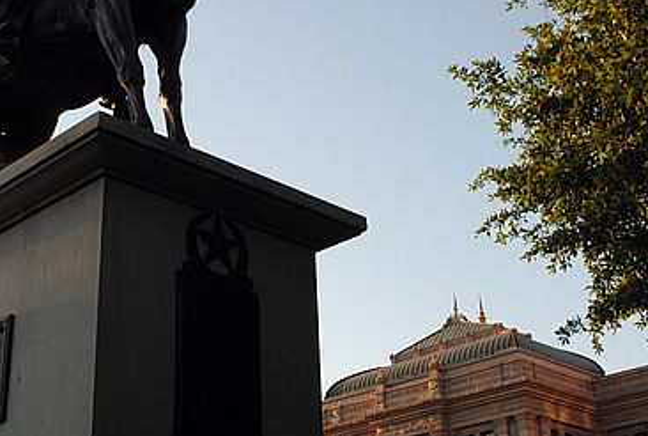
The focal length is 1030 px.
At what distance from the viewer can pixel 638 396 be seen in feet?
180

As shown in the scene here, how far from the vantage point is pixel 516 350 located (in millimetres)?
54959

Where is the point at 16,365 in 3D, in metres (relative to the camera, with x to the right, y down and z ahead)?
(-1.31, 0.63, 4.37)

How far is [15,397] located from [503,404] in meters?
50.7

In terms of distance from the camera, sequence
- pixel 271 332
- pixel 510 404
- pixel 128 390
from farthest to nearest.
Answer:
pixel 510 404 > pixel 271 332 > pixel 128 390

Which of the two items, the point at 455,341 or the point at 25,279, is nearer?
the point at 25,279

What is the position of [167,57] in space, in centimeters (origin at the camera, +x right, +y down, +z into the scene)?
(-85, -87, 548)

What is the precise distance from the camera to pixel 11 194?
458 centimetres

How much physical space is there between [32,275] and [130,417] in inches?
34.8

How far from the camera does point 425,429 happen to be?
2183 inches

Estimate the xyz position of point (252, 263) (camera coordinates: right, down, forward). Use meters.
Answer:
(-0.34, 0.21, 4.79)

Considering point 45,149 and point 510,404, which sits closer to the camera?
point 45,149

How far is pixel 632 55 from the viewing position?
11709 mm

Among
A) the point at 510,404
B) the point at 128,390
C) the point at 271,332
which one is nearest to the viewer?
the point at 128,390

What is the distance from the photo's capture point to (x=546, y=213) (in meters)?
12.9

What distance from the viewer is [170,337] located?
428 cm

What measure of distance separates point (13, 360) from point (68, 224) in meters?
0.63

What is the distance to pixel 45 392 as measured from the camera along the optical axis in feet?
13.6

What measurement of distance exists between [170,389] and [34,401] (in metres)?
0.56

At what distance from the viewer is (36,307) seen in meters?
4.38

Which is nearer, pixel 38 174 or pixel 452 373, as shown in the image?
pixel 38 174

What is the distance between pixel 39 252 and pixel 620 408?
2156 inches

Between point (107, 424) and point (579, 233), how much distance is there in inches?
365
